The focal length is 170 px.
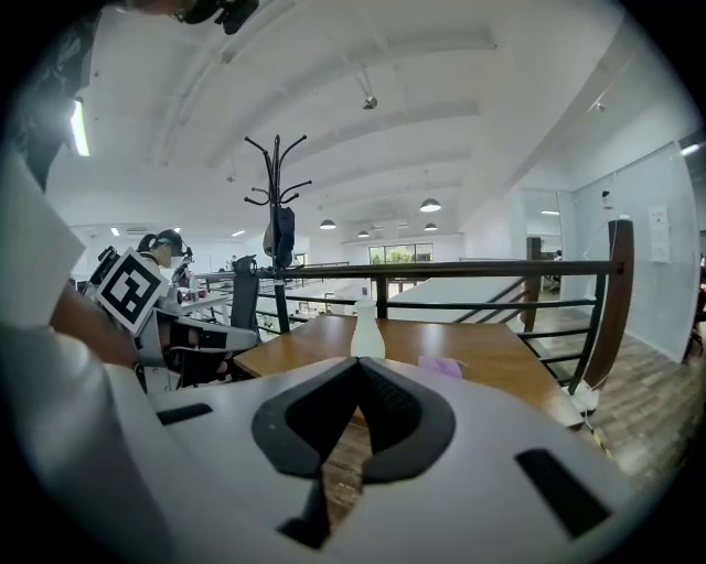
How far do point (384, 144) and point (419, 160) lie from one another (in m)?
1.03

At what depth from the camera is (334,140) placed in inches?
117.88

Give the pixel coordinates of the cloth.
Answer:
(440, 367)

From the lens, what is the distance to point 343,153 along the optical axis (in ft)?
11.27

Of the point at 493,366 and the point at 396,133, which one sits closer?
the point at 493,366

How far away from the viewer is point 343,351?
576 mm

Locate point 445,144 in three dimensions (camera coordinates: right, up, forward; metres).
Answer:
(1.975, 2.962, 2.894)

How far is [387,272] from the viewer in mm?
935

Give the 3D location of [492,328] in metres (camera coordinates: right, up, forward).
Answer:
(0.610, -0.236, 0.610)

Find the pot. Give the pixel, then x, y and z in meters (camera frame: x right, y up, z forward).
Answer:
(366, 332), at (0.026, -0.148, 0.430)

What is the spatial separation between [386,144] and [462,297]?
352.3 cm

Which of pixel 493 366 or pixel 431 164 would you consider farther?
pixel 431 164

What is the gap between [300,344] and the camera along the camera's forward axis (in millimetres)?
645

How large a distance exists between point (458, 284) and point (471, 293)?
0.706ft

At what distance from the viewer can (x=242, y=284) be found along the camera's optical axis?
4.017ft

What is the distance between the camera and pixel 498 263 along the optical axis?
2.310ft

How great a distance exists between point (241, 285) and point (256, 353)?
3.001ft

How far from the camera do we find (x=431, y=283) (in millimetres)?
2179

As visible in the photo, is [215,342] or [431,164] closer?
[215,342]
